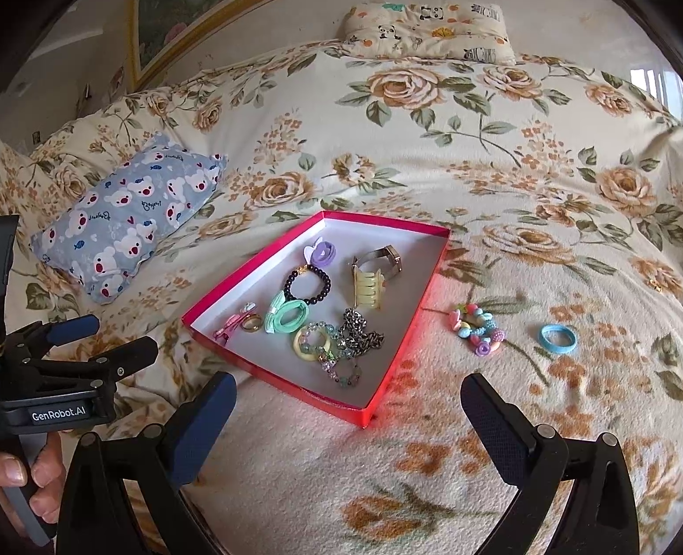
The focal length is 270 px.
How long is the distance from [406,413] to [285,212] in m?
0.488

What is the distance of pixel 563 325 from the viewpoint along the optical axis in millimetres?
196

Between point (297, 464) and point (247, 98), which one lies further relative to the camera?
point (247, 98)

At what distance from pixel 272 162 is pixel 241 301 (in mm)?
459

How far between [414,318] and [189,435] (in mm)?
185

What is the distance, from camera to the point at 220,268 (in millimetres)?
402

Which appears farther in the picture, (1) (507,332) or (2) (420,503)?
(1) (507,332)

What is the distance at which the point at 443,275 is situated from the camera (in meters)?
0.303

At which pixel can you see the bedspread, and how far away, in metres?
[517, 179], 0.468 metres

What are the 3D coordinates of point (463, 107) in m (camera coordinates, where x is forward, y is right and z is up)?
(0.466, 0.265, 0.381)

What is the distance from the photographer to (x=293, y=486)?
0.428 ft

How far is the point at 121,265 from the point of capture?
1.497ft

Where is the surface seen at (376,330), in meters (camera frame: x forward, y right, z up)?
(0.242, 0.032, -0.048)

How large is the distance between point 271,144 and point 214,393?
26.54 inches

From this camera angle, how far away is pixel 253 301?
299 mm

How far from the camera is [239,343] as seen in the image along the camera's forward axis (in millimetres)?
247

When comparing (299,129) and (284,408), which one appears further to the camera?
(299,129)

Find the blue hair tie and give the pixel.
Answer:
(557,339)

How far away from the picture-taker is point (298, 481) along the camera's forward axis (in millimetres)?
133
